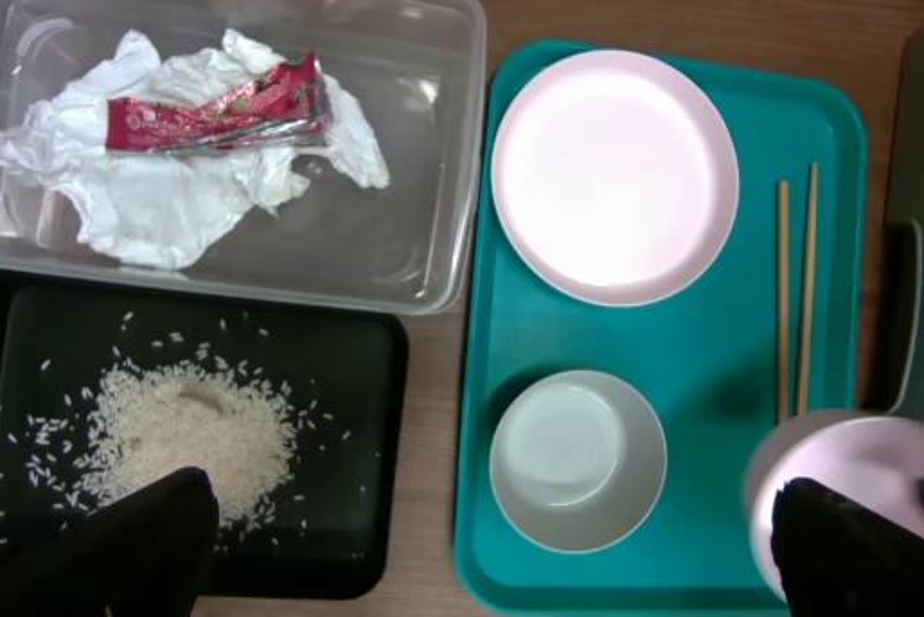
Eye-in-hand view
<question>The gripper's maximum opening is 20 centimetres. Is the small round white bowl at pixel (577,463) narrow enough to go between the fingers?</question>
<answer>Yes</answer>
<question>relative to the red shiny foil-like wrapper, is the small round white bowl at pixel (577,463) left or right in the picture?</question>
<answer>right</answer>
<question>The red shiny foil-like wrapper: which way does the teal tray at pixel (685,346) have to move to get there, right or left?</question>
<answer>left</answer>
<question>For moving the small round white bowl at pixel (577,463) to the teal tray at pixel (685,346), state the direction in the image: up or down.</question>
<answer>up</answer>
